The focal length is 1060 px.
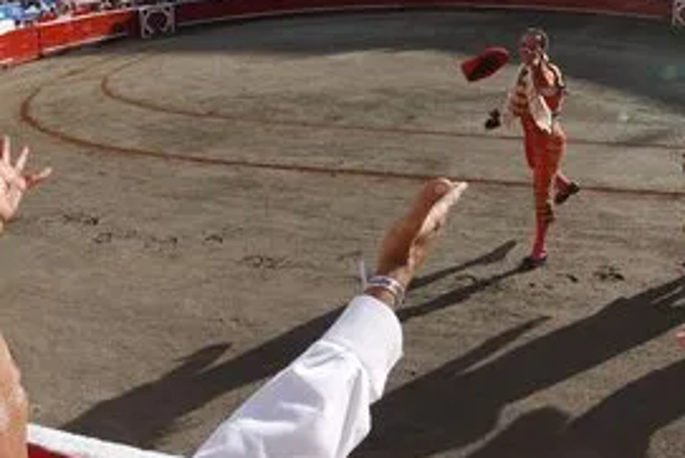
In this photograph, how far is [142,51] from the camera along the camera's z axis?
2358 centimetres

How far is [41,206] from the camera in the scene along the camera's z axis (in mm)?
12231

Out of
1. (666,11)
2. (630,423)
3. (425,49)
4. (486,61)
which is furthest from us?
(666,11)

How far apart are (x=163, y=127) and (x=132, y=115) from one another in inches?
44.2

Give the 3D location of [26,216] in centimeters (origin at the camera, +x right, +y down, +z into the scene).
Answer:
(-348, -13, 1186)

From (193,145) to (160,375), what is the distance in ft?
23.6

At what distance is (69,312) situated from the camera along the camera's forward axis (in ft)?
30.5

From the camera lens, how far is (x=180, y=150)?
47.9ft

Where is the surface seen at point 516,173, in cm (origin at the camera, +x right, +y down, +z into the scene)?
(217, -69, 1315)

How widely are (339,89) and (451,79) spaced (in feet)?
7.08

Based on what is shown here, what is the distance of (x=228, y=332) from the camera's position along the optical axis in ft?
28.7

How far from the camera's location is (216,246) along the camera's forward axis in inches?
425

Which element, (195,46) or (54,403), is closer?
(54,403)

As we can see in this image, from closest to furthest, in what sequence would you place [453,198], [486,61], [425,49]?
[453,198], [486,61], [425,49]

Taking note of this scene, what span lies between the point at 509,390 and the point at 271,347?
6.46ft

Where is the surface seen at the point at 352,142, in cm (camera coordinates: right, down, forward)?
(15, -119, 1484)

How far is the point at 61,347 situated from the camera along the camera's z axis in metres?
8.60

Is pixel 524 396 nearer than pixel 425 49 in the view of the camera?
Yes

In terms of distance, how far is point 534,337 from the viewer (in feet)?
28.0

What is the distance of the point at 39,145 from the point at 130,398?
834cm

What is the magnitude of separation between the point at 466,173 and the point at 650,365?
18.4ft

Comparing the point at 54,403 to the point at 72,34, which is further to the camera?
the point at 72,34

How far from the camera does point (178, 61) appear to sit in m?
21.7
